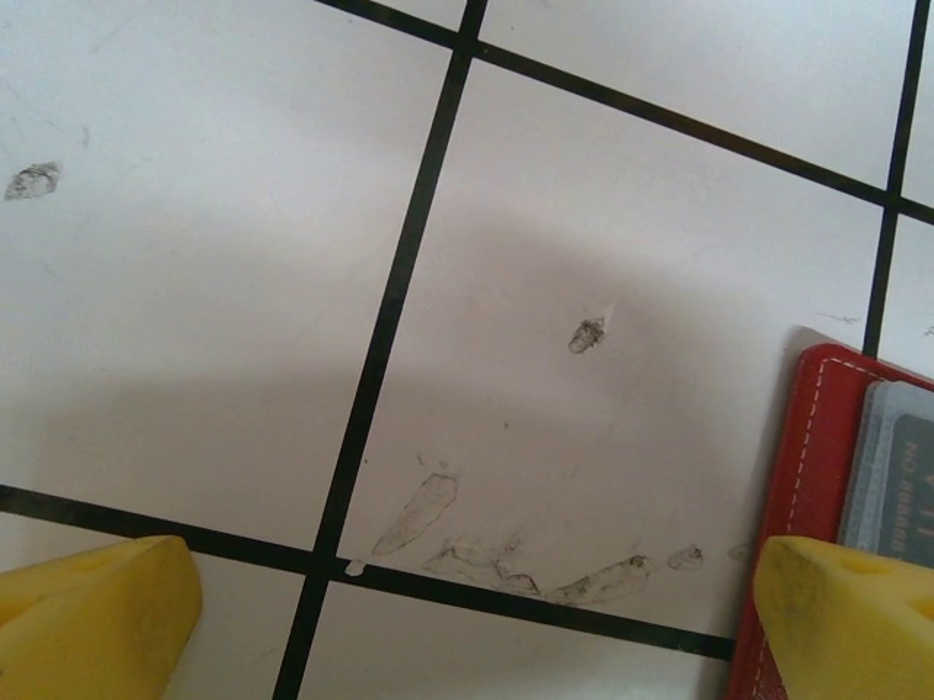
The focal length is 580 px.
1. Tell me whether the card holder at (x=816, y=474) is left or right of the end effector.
Right
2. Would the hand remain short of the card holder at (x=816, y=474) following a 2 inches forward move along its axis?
No
